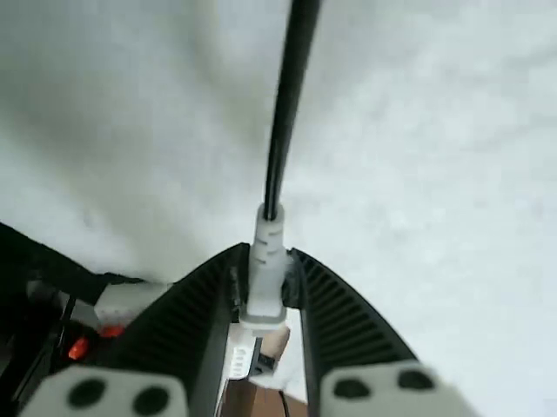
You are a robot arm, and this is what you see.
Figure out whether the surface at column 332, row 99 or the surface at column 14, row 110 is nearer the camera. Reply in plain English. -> The surface at column 332, row 99 is nearer.
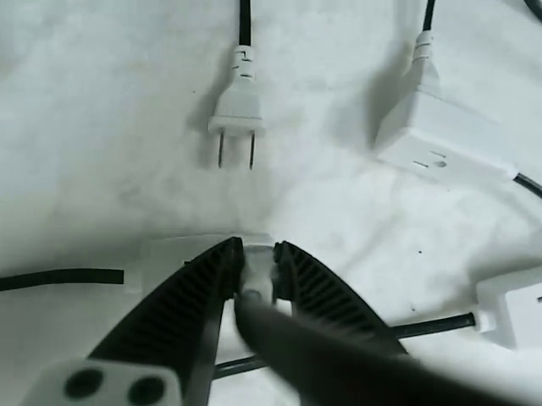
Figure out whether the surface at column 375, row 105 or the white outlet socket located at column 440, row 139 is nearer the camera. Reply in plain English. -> The white outlet socket located at column 440, row 139 is nearer.
